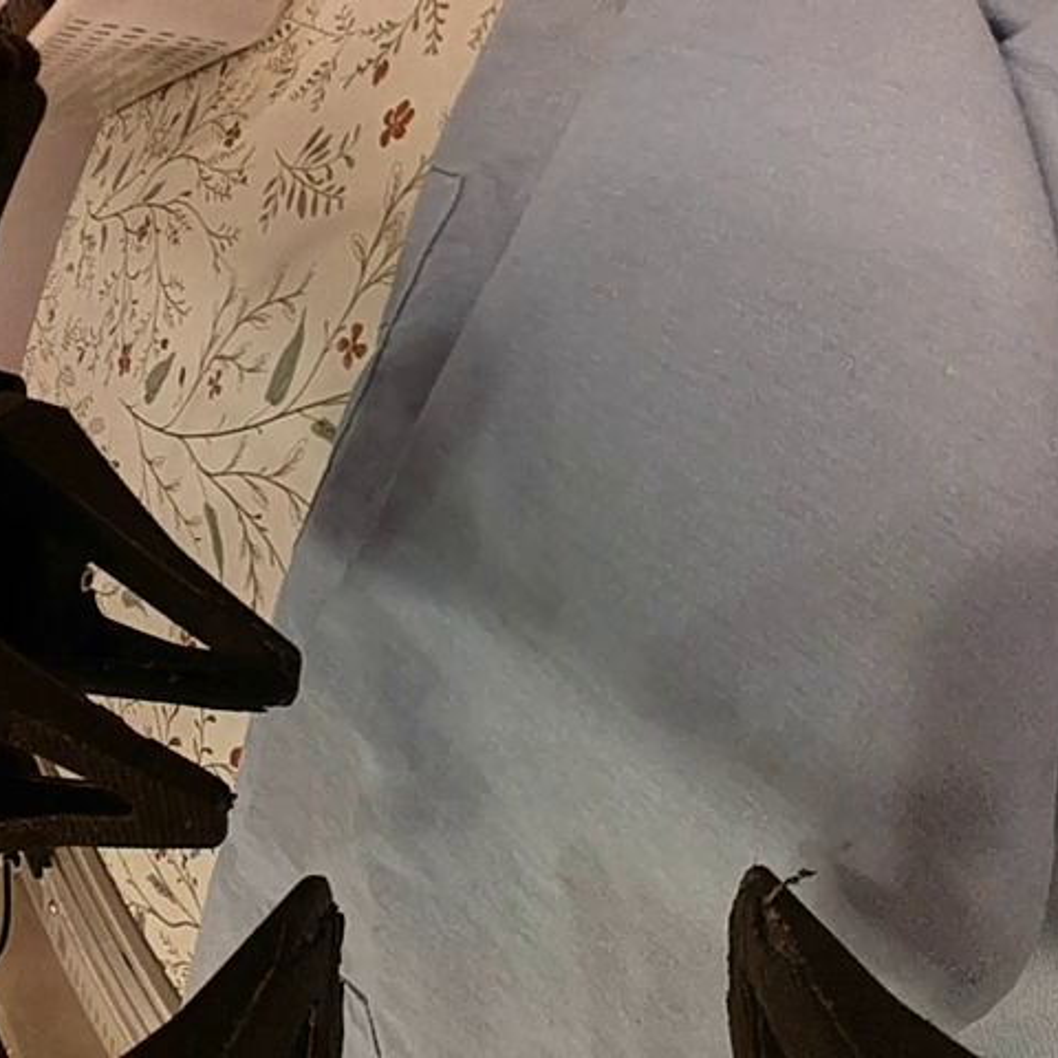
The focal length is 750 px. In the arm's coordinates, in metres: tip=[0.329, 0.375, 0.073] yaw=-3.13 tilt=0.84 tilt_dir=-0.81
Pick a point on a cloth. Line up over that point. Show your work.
Cloth: at (768, 519)
Going straight down, the gripper lands at: (681, 832)
Gap right in the picture ≈ 0.020 m
Gap up in the picture ≈ 0.056 m
Picture right, in the arm's axes = (cos(yaw), sin(yaw)) = (cos(-3.13), sin(-3.13)) = (-1.000, -0.012)
Picture up, in the arm's axes = (-sin(yaw), cos(yaw)) = (0.012, -1.000)
Move = gap right × picture right + gap up × picture up = 0.020 × (-1.000, -0.012) + 0.056 × (0.012, -1.000) = (-0.019, -0.056) m
Target = tip + move = (0.329, 0.375) + (-0.019, -0.056) = (0.310, 0.319) m
Distance to move = √((-0.019)² + (-0.056)²) = 0.059 m
Lined up to begin with (within 0.02 m)? 0.059 ≥ 0.02, so no
